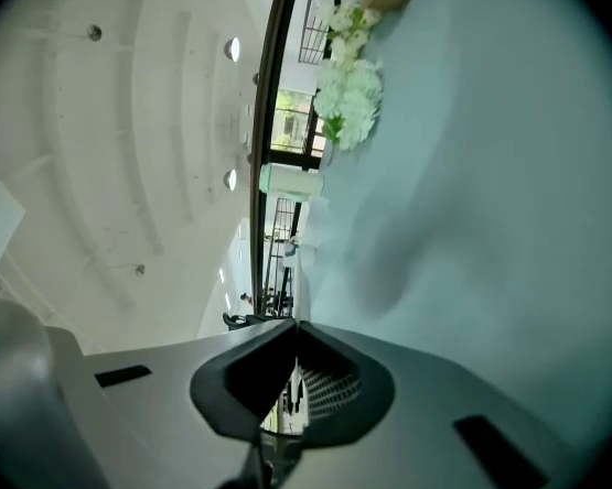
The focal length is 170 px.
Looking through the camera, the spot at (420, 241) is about 0.4 ft away.
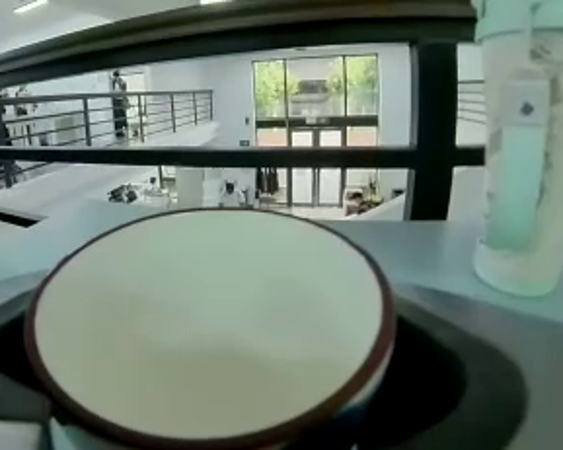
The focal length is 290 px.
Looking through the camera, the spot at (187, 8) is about 1.1 ft away.
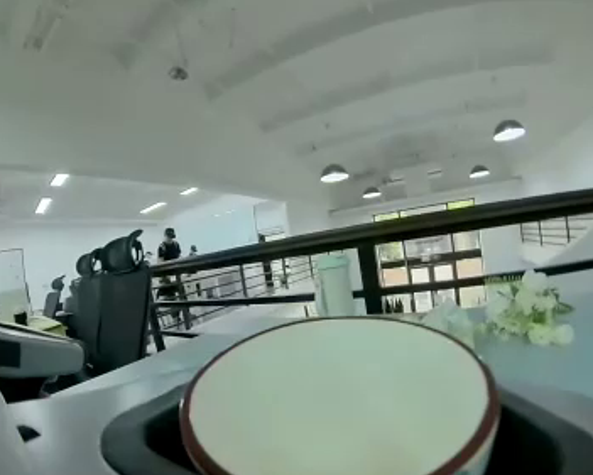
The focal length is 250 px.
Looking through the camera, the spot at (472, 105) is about 12.5 ft away.
